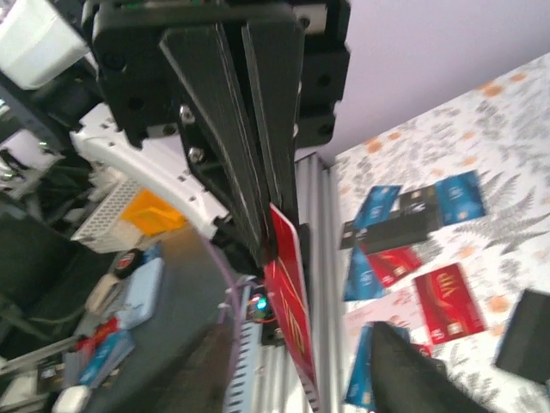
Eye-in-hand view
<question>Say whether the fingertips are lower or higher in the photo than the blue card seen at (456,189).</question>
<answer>In the photo, the fingertips appear lower than the blue card seen at (456,189).</answer>
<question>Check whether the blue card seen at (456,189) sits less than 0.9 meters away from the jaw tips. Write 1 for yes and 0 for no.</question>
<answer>1</answer>
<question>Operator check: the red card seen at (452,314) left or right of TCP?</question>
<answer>To center on the red card seen at (452,314), the arm must translate right.</answer>
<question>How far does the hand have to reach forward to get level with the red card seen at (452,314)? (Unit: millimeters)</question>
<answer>In the pointing direction, the distance still to close between the jaws and the red card seen at (452,314) is 222 millimeters.</answer>
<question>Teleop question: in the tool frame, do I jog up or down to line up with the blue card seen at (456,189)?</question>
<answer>In the end effector's frame, the vertical direction toward the blue card seen at (456,189) is down.</answer>
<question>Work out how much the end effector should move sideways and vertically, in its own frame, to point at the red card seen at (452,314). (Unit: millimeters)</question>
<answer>In the gripper's frame, pointing the fingers straight at the red card seen at (452,314) calls for a shift of 150 millimeters right and 182 millimeters down.</answer>
